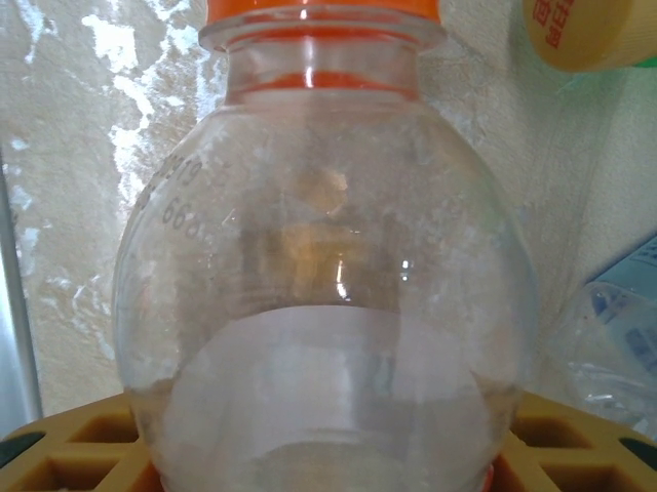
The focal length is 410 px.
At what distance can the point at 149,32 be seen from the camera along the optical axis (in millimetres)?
90

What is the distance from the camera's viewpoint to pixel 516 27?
0.325 ft

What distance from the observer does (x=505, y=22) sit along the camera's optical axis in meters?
0.099

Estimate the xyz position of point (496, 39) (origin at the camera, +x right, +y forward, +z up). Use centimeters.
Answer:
(4.2, 9.9, 5.1)

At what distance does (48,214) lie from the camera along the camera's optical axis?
9.8 cm

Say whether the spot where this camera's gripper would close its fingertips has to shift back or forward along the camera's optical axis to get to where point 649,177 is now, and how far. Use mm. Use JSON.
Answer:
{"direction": "forward", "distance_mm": 20}

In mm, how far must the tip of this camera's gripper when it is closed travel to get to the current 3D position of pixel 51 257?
76

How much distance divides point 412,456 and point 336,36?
6.4 centimetres

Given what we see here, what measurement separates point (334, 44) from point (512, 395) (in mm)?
63

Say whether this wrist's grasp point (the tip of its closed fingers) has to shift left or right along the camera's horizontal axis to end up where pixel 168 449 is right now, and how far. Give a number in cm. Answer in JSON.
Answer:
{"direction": "left", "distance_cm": 2.2}

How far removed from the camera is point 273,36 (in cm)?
6.8

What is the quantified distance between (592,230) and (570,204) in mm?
11

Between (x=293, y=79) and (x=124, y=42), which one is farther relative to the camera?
(x=124, y=42)

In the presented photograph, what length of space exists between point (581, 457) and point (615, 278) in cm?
7.0

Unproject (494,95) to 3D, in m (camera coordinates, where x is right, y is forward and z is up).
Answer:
(0.043, 0.103, 0.038)

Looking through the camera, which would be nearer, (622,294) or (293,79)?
(293,79)

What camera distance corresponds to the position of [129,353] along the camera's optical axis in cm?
5.9

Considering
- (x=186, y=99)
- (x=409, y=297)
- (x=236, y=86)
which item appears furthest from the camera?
(x=186, y=99)

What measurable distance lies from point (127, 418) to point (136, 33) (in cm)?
8.1

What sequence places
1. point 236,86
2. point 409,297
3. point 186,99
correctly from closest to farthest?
point 409,297 < point 236,86 < point 186,99

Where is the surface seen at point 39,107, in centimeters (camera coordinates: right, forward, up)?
(-6.5, 9.1, 3.1)

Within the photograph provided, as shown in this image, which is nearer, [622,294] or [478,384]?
[478,384]

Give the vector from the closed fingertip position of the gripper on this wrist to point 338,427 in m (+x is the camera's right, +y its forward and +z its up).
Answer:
(0.001, -0.045, 0.012)

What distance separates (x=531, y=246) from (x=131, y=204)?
10.8 centimetres

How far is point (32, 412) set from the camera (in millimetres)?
109

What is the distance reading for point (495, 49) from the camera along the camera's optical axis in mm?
100

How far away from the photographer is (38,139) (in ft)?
0.306
